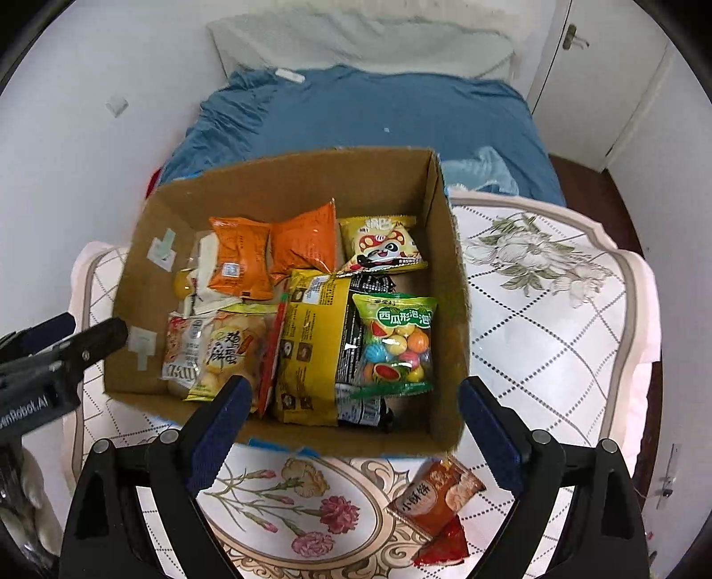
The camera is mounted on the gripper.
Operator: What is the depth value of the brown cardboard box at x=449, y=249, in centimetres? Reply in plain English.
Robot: The depth of the brown cardboard box at x=449, y=249 is 20 cm.
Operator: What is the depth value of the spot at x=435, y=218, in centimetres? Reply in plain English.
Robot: The depth of the spot at x=435, y=218 is 23 cm.
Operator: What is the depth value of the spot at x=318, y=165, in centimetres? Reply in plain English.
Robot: The depth of the spot at x=318, y=165 is 22 cm.
